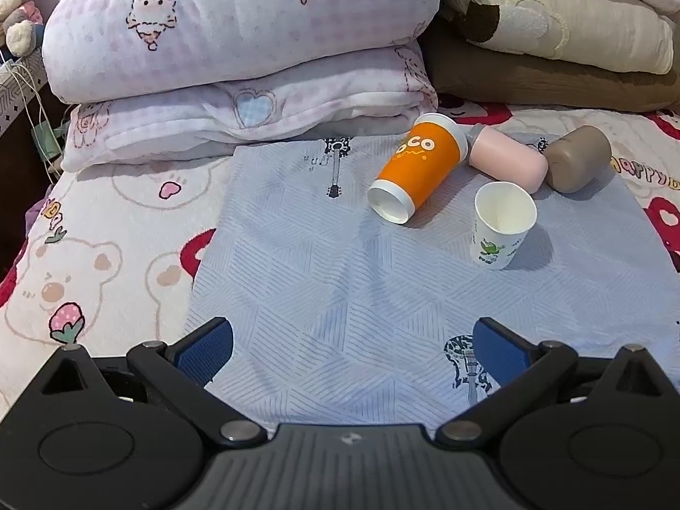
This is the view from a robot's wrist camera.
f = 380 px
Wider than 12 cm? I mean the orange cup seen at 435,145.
No
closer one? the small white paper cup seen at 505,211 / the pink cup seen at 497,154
The small white paper cup
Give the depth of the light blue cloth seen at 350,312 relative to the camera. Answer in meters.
0.382 m
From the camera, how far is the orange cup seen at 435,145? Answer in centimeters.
44.0 cm
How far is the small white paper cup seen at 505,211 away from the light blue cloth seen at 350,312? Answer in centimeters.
19.5 cm
